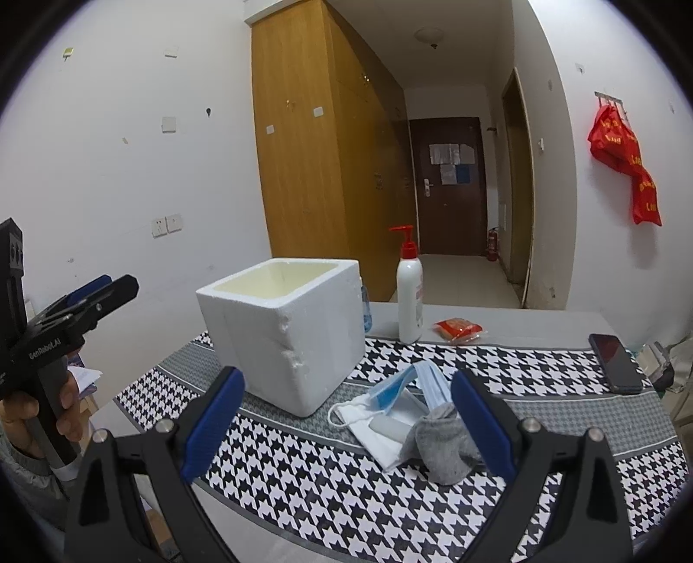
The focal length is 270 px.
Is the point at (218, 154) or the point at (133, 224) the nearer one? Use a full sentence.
For the point at (218, 154) versus the point at (133, 224), closer to the camera is the point at (133, 224).
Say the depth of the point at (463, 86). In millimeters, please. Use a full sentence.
In this image, the depth of the point at (463, 86) is roughly 2612 mm.
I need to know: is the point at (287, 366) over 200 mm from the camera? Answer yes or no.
Yes.
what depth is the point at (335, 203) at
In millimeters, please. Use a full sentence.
In this image, the depth of the point at (335, 203) is roughly 1470 mm.
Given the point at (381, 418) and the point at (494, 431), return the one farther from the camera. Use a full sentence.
Out of the point at (381, 418) and the point at (494, 431), the one further from the camera is the point at (381, 418).
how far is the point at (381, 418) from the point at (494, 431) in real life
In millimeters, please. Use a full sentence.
The segment joining the point at (494, 431) and the point at (381, 418) has a length of 244 mm.
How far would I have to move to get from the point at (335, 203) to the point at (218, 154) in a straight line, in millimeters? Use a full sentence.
The segment joining the point at (335, 203) and the point at (218, 154) has a length of 759 mm.
